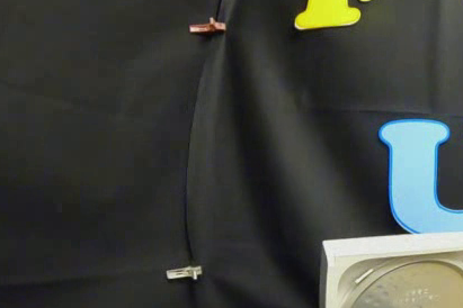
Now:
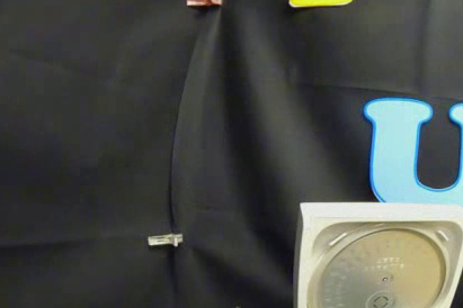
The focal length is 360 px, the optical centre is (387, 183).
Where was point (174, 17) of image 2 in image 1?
[177, 45]
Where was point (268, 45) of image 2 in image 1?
[276, 70]
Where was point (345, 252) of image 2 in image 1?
[372, 288]
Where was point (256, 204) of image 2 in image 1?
[274, 232]
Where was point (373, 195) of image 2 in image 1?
[394, 220]
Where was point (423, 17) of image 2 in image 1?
[432, 33]
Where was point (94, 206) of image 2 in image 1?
[108, 240]
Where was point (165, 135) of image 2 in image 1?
[177, 166]
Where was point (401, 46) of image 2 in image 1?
[412, 64]
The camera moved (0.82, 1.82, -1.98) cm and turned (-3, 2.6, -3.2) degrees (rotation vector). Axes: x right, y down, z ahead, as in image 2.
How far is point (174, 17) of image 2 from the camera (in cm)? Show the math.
Match in image 1: (177, 45)
Lens distortion: too large to triangulate
Estimated depth ≈ 73.3 cm
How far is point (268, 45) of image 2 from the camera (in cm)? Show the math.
Match in image 1: (276, 70)
Lens distortion: too large to triangulate
Estimated depth ≈ 84.8 cm
